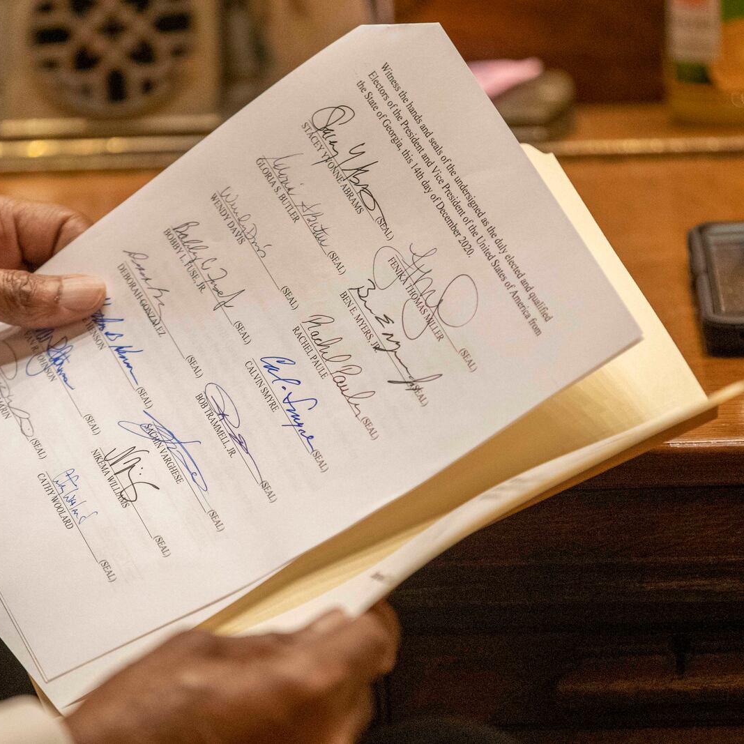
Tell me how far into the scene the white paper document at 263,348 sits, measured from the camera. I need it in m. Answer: Roughly 0.625m.
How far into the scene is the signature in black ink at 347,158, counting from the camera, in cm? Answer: 62.5cm, roughly.
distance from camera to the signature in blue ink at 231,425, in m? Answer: 0.619m or so.
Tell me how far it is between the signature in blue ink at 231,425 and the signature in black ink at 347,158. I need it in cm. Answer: Straight line: 11.9cm.
